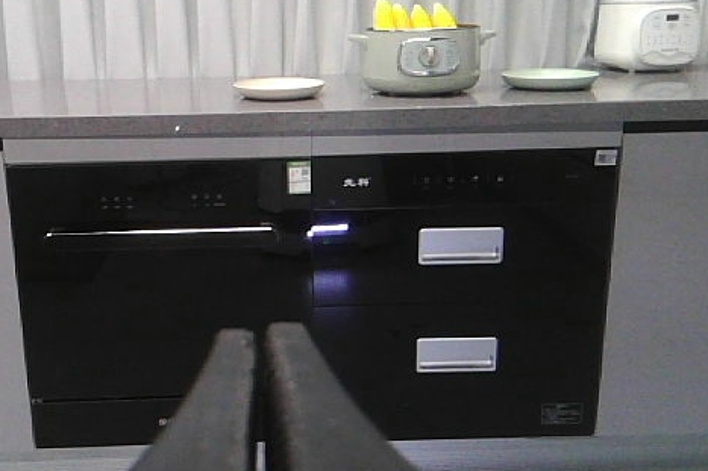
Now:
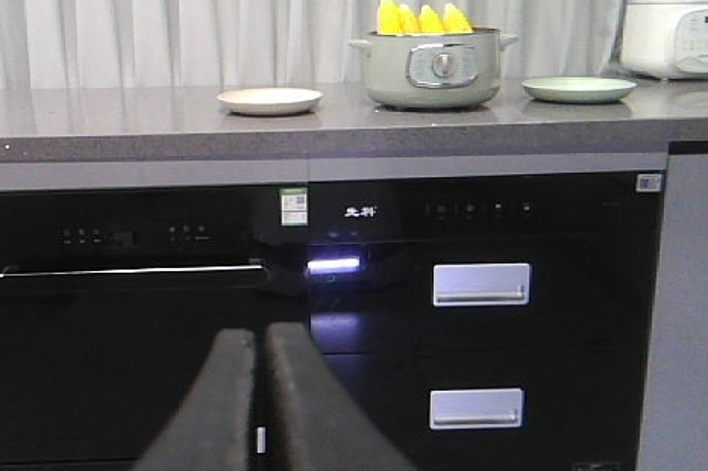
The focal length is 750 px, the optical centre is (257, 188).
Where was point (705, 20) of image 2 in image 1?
[667, 18]
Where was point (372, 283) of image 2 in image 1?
[366, 245]
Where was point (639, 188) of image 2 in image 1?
[597, 162]
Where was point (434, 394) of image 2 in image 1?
[420, 341]
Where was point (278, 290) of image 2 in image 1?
[283, 250]
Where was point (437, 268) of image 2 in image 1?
[422, 232]
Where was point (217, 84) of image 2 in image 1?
[231, 74]
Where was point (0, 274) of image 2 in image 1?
[48, 234]
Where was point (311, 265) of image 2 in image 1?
[314, 229]
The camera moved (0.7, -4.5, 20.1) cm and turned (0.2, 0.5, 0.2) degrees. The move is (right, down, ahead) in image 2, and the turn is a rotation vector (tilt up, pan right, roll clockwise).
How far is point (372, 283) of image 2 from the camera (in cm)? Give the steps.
In image 1: (366, 245)
Lens distortion: small
Corrected for the turn = (366, 245) rotated by (-0.2, -0.5, -0.2) degrees = (360, 247)
Disparity in y = 247 - 283 = -36 px
Pixels from centre = 247 - 188 = 59 px
Depth = (focal length × move down - pixels from centre × move ahead) / disparity = (750 × (-4.5) - 59 × 20.1) / (-36) = (-3375 - 1185.9) / (-36) = -4560.9 / (-36) = 126.7 cm
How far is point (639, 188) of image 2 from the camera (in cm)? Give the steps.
In image 1: (597, 162)
Lens distortion: small
Corrected for the turn = (597, 162) rotated by (-0.2, -0.5, -0.2) degrees = (589, 164)
Disparity in x = 589 - 639 = -50 px
Pixels from centre = 589 - 257 = 332 px
Depth = (focal length × move right - pixels from centre × move ahead) / disparity = (750 × 0.7 - 332 × 20.1) / (-50) = (525 - 6673.2) / (-50) = -6148.2 / (-50) = 123.0 cm
